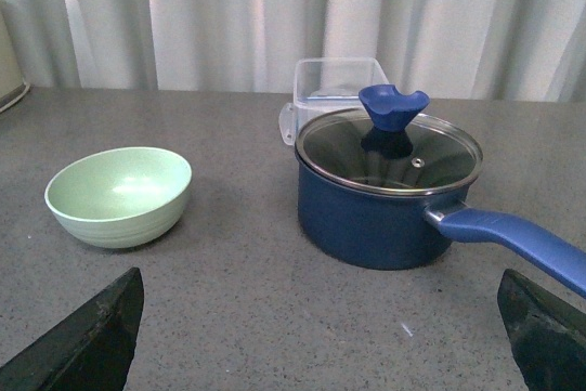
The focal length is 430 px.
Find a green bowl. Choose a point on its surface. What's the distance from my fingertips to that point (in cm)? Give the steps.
Where the fingertips would meet: at (311, 279), depth ~ 10.0 cm
Green bowl: at (117, 198), depth ~ 45.8 cm
Ahead = object depth - fingertip depth = 45.8 - 10.0 = 35.8 cm
Right of the fingertips ~ -17.9 cm
Down from the fingertips ~ -0.5 cm
Straight-line distance = sqrt(ahead**2 + right**2 + down**2) = sqrt(35.8**2 + (-17.9)**2 + (-0.5)**2) = 40.0 cm
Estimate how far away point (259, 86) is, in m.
0.78
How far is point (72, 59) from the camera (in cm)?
77.4
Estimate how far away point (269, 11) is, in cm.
69.9
